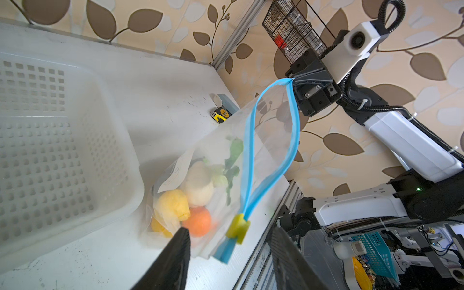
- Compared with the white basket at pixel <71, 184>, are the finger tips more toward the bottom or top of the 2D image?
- bottom
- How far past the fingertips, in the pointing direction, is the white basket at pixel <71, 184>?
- 0.157 metres
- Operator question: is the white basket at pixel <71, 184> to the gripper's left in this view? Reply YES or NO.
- YES
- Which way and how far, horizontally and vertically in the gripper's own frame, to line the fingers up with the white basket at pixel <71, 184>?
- left by 0.268 metres; down by 0.091 metres
